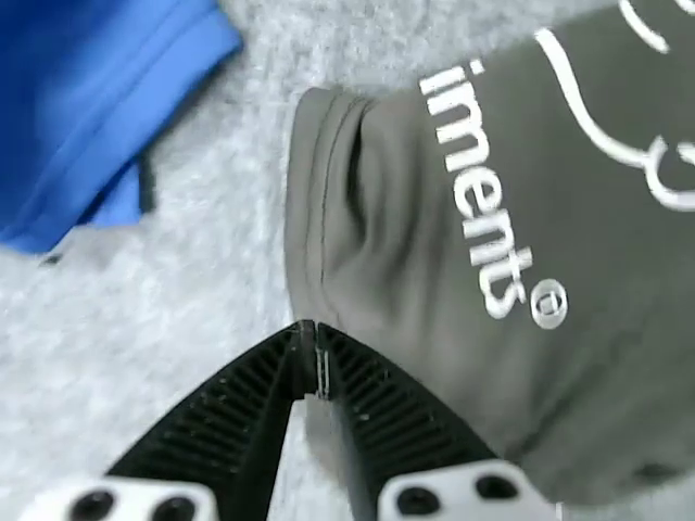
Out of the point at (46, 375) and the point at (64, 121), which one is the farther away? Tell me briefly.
The point at (46, 375) is deeper.

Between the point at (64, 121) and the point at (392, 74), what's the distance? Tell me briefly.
The distance is about 10.6 cm.

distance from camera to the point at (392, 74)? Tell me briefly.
15.5 cm.

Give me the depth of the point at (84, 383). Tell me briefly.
19.1 cm, roughly.

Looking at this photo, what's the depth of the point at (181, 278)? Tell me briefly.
The point at (181, 278) sits about 17.7 cm away.

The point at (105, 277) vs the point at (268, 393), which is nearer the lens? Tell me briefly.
The closer one is the point at (268, 393).

